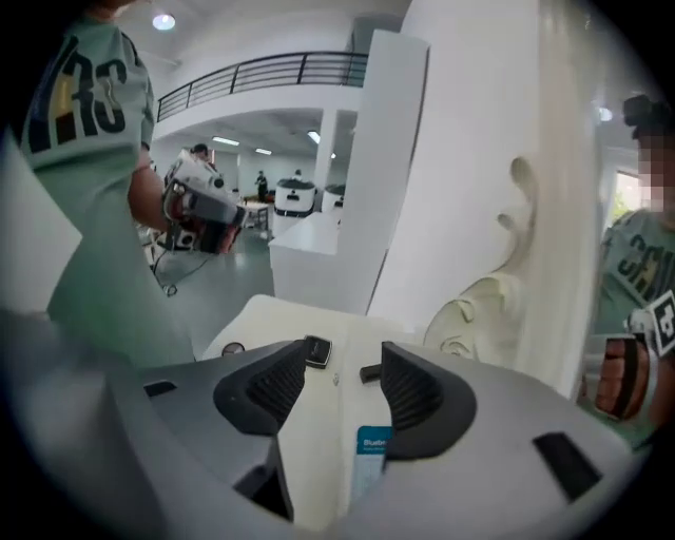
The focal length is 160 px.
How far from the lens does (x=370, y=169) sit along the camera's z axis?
23.87 inches

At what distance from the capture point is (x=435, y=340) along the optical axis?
0.206m

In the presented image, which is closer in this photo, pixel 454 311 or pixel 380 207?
pixel 454 311

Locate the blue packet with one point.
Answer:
(372,444)

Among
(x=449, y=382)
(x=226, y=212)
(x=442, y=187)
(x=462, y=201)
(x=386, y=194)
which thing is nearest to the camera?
(x=449, y=382)

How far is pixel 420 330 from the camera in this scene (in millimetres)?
263

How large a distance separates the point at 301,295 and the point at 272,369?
0.912m

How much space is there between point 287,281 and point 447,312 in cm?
83.6

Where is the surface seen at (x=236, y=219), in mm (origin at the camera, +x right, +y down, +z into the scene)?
(-126, -56, 170)

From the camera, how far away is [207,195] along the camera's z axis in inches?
5.61

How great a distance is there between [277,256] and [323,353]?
0.643 meters

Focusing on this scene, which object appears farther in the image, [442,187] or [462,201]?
[442,187]

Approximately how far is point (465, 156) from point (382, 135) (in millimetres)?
446

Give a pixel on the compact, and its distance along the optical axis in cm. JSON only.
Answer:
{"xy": [317, 351], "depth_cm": 31.2}

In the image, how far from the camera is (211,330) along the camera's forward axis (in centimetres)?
116.7

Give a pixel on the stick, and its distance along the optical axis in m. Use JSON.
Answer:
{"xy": [370, 373], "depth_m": 0.208}

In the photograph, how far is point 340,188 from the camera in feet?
6.370

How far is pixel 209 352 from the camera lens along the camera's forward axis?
26.9 cm

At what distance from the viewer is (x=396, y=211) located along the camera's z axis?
67.7cm

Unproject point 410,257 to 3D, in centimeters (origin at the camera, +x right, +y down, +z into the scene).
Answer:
(22.2, -2.5, 47.6)
